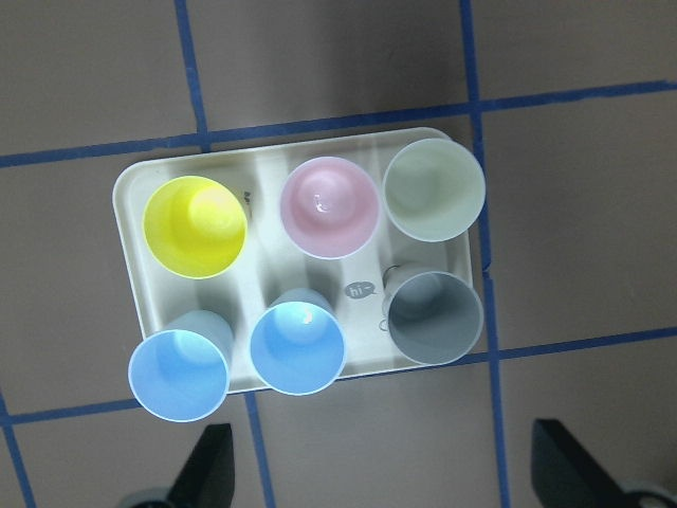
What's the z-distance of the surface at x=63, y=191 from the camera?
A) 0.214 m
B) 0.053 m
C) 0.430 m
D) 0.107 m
C
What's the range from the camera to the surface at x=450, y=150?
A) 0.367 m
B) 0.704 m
A
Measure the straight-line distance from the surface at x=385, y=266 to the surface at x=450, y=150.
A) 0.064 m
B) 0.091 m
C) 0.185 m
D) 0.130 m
D
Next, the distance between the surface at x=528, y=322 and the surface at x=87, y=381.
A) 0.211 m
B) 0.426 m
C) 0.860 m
B
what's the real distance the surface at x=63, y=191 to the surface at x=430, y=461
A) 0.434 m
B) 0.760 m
A
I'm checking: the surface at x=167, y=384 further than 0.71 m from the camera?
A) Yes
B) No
B
